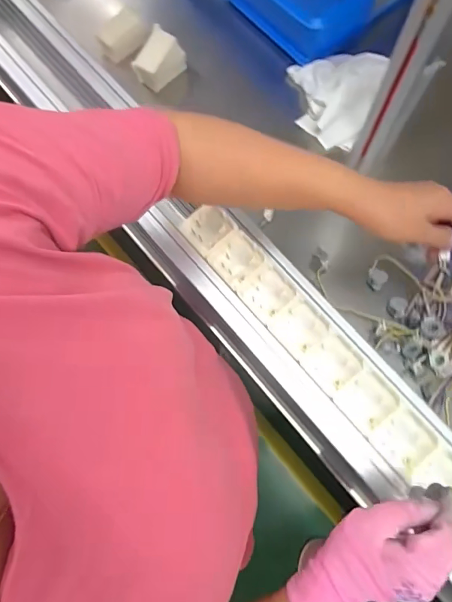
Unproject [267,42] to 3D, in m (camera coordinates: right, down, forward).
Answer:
(0.072, -0.449, 0.745)

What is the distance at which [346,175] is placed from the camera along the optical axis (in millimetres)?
379

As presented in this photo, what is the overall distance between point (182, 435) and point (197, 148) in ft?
0.807

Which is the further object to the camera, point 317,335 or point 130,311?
point 317,335

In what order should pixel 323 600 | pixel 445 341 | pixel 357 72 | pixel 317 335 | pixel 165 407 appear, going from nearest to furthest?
1. pixel 165 407
2. pixel 323 600
3. pixel 317 335
4. pixel 445 341
5. pixel 357 72

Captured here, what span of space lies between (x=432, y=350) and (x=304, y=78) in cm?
47.8

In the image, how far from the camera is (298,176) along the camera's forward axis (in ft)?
1.269

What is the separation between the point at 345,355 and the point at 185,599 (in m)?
0.274

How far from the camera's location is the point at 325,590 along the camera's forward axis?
0.347 metres

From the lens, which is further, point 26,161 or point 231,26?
point 231,26

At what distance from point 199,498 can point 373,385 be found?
22.6 cm

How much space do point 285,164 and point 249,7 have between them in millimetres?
539

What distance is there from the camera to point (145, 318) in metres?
0.304

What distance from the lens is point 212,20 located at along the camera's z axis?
78.4 cm

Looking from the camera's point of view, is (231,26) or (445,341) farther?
(231,26)

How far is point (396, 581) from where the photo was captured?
312mm

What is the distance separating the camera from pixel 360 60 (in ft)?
2.240

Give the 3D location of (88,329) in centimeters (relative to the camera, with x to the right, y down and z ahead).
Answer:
(-8.4, 1.7, 26.2)

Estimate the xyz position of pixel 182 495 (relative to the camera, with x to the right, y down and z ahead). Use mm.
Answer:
(-30, 132, 293)

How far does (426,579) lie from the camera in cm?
31.2

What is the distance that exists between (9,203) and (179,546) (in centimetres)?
22.9

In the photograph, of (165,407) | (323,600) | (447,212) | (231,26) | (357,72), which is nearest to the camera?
(165,407)

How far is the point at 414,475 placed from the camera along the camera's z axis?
419 millimetres
